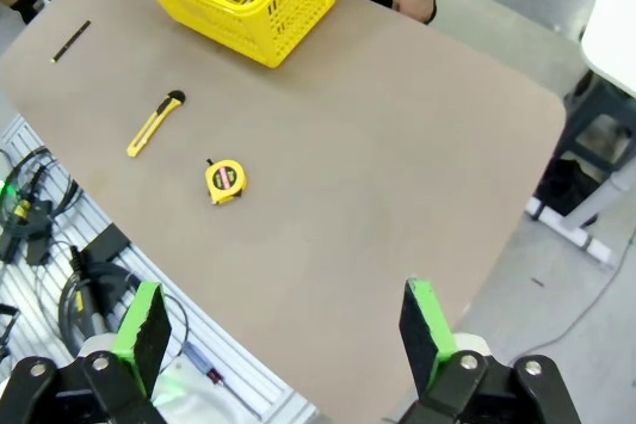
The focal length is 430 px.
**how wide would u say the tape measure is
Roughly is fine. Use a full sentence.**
The tape measure has a width of 6 centimeters.

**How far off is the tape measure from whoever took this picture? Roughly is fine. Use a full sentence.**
From the lens, the tape measure is about 65 centimeters away.

